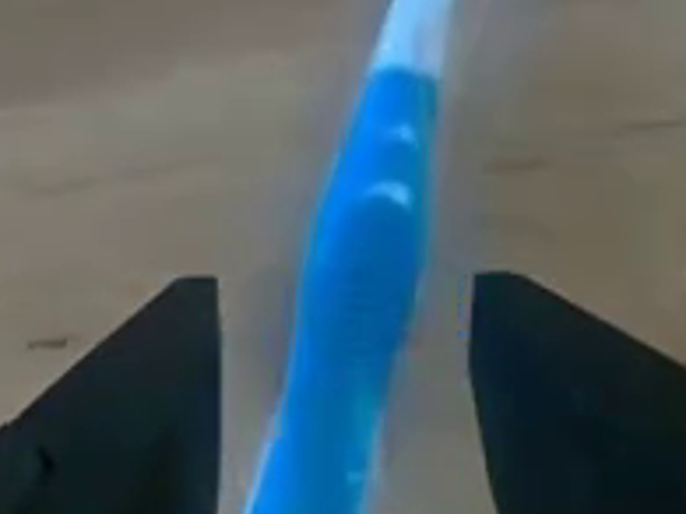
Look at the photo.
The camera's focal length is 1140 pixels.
Which has more distance from the camera: the wrapped blue-and-white toothbrush @ (x=409, y=89) or the spot at (x=515, y=360)?
a. the spot at (x=515, y=360)
b. the wrapped blue-and-white toothbrush @ (x=409, y=89)
b
Which has more distance from the camera: the spot at (x=343, y=167) or the spot at (x=61, y=498)?
a. the spot at (x=61, y=498)
b. the spot at (x=343, y=167)
b
From the camera's point of view, is the spot at (x=12, y=22) more than 8.6 centimetres away?
a. Yes
b. No
a
Measure the straight-line distance from the spot at (x=343, y=167) to the wrapped blue-and-white toothbrush @ (x=409, y=89). Report lengths in cm.
1.1 centimetres
What's the z-distance of the spot at (x=272, y=248) from the camera?
a. 4.2 centimetres
b. 12.8 centimetres
c. 8.8 centimetres
d. 6.1 centimetres
b
If I'm looking through this camera, how far away is the spot at (x=448, y=156)?
a. 5.9 centimetres
b. 2.8 centimetres
c. 12.8 centimetres
d. 27.6 centimetres
c
What's the z-distance of the spot at (x=385, y=163) from the camera?
a. 18.9 centimetres
b. 8.6 centimetres
c. 12.7 centimetres
c
